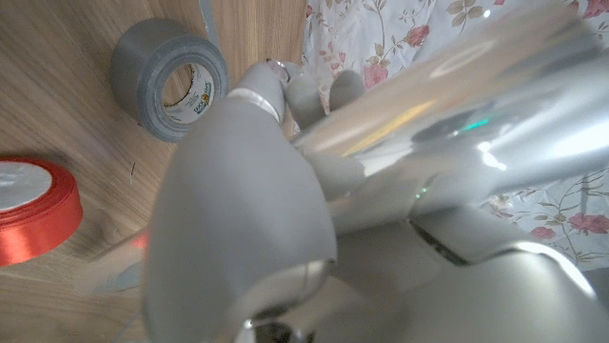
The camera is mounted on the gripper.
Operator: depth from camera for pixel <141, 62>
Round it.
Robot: That's 0.23 m.
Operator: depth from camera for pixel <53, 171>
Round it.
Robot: That's 0.22 m.
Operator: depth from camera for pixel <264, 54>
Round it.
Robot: That's 0.44 m.
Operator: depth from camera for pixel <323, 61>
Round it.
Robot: That's 0.57 m.
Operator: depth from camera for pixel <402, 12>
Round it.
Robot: That's 0.41 m.
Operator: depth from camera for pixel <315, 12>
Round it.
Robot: That's 0.50 m.
